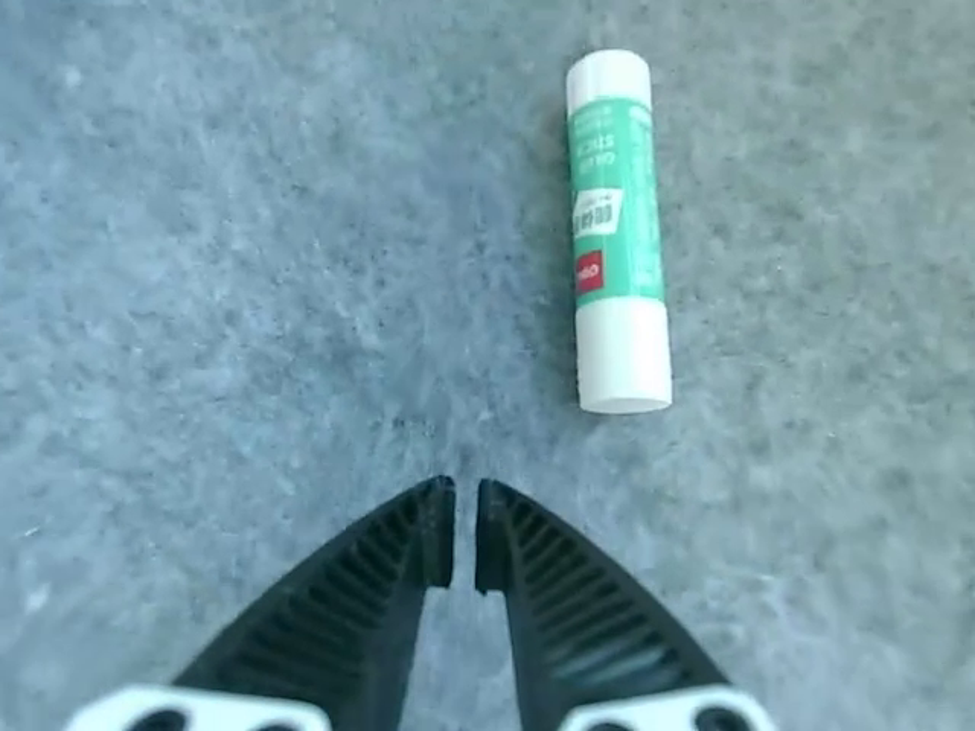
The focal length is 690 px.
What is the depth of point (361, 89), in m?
0.172
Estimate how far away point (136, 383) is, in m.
0.150
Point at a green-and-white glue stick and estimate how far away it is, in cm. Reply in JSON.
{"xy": [617, 229], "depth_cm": 15.0}
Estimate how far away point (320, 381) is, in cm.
15.4
